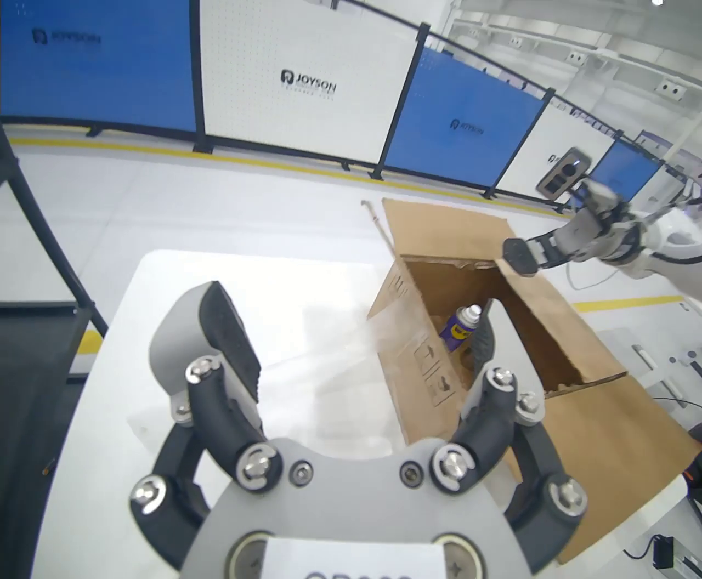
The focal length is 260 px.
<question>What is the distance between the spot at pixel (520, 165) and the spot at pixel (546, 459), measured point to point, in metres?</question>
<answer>Looks like 3.61 meters.</answer>
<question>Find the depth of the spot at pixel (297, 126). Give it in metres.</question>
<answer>I'd estimate 2.07 meters.</answer>
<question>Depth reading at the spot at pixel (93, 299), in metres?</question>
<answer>It's about 0.99 meters away.</answer>
